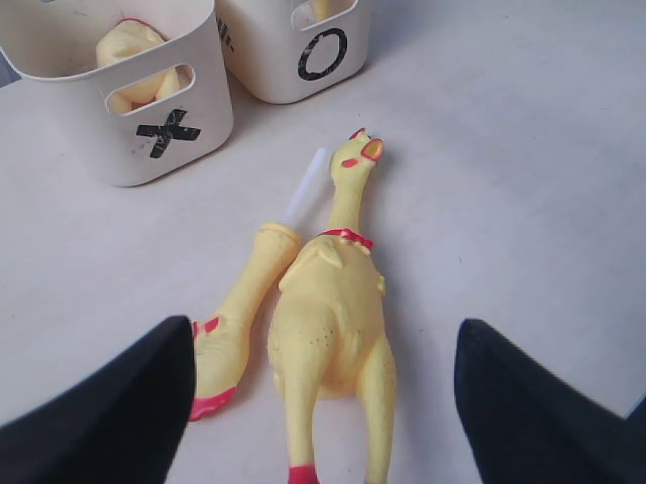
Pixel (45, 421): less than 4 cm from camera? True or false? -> False.
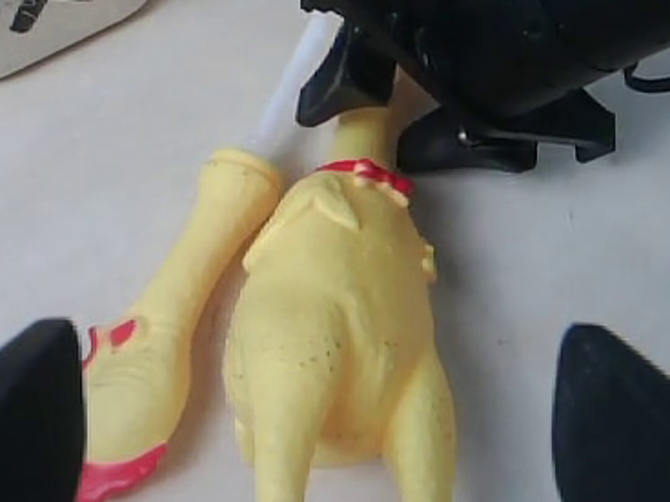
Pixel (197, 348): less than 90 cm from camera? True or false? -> True.
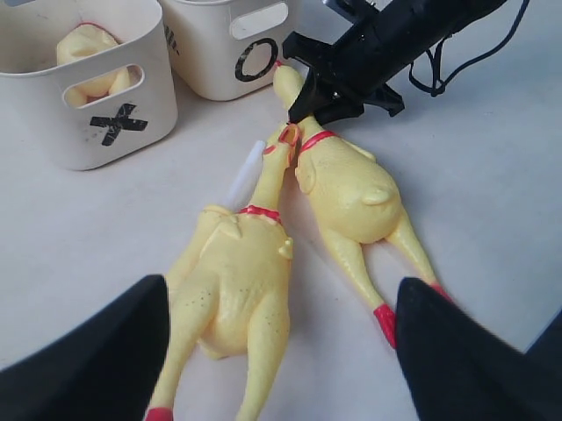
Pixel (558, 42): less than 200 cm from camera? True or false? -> True.
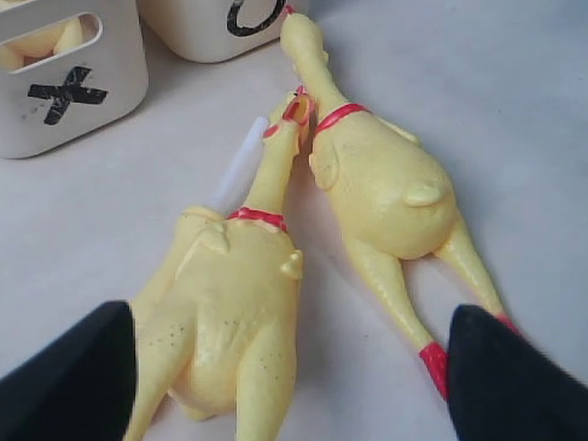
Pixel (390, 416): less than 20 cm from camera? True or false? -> False.
